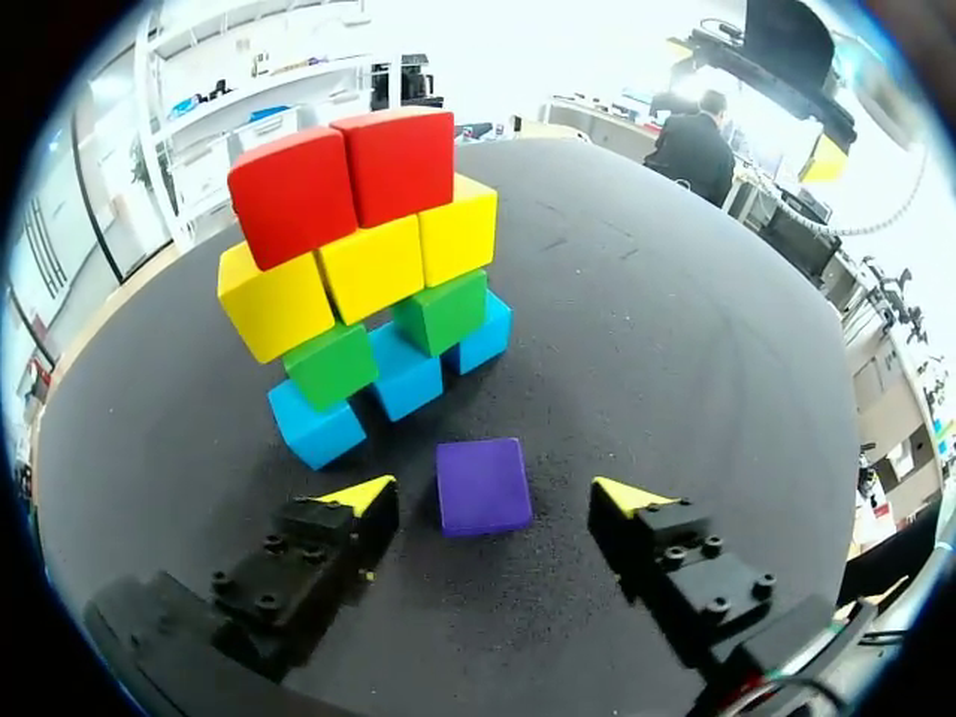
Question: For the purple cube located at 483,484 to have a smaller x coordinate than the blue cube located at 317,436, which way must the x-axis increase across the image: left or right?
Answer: left

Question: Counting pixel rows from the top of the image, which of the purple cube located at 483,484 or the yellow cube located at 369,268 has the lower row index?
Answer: the yellow cube

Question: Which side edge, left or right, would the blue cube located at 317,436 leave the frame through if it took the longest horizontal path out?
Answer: right

